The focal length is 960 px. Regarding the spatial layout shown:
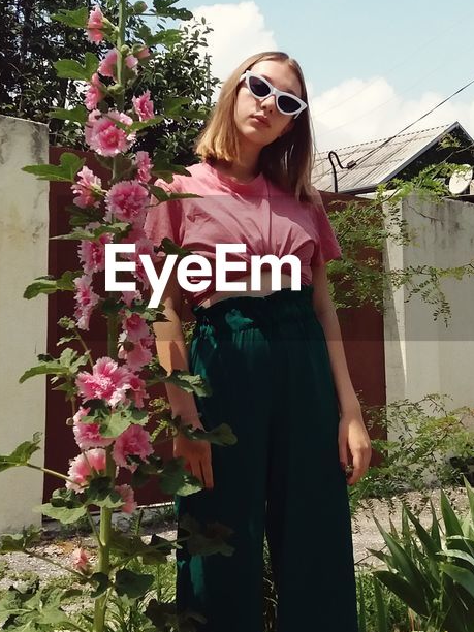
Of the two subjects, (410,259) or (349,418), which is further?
(410,259)

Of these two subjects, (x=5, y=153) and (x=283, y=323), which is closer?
(x=283, y=323)

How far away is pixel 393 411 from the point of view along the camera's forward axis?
6.84 m

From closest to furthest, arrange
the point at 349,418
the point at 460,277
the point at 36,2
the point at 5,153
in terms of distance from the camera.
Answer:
the point at 349,418 < the point at 5,153 < the point at 460,277 < the point at 36,2

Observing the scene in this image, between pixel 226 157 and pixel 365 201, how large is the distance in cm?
465

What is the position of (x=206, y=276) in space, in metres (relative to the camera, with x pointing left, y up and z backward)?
(0.07, 0.09, -2.23)

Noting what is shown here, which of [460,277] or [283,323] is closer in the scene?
[283,323]

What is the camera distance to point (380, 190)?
22.0 ft

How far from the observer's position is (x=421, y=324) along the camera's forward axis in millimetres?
7814

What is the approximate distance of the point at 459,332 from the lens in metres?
8.34

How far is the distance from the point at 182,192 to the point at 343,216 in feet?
12.9

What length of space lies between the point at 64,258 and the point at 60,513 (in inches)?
146

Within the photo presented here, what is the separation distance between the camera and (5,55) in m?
11.3

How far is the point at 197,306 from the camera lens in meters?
2.31

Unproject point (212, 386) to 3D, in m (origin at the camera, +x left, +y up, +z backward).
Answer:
(0.06, -0.16, -2.20)

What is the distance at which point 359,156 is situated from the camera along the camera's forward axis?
19670 millimetres

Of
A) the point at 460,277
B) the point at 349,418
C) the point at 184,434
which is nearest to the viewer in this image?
the point at 184,434

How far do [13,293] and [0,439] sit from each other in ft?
2.55

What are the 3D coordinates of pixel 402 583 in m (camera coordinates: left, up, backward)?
(-0.46, -0.75, -2.73)

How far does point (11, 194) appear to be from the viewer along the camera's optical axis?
5.14 metres

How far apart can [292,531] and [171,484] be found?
468 millimetres

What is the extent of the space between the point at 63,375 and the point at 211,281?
18.8 inches

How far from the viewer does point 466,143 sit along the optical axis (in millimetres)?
20010
